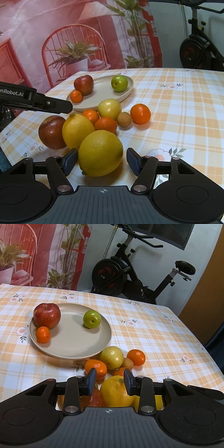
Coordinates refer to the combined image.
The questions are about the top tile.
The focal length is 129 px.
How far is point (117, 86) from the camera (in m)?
0.325
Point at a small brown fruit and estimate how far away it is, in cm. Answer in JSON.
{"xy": [124, 119], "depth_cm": 22.4}
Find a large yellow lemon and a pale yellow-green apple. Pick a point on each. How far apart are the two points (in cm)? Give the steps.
Large yellow lemon: pixel (100, 153), depth ≈ 12.3 cm
Pale yellow-green apple: pixel (109, 107), depth ≈ 23.7 cm
Offset in the image plane ≈ 5.7 cm
Depth offset = 23.7 - 12.3 = 11.4 cm
Total distance = sqrt(offset in the image plane^2 + depth offset^2) = sqrt(5.7^2 + 11.4^2) = 12.7 cm
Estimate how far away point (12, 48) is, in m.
0.526
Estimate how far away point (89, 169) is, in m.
0.126
